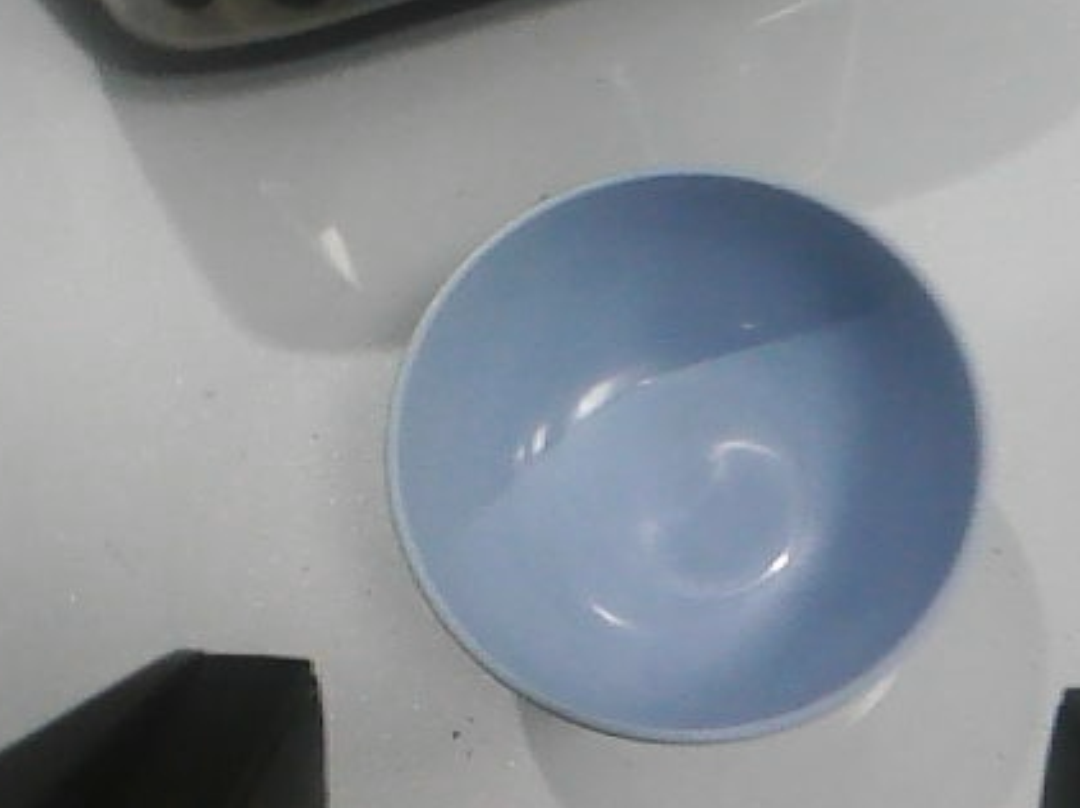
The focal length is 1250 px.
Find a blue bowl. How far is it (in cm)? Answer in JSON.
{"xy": [684, 448], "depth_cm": 33.5}
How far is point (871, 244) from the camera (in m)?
0.295
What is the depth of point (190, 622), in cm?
32.8
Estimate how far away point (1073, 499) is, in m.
0.326
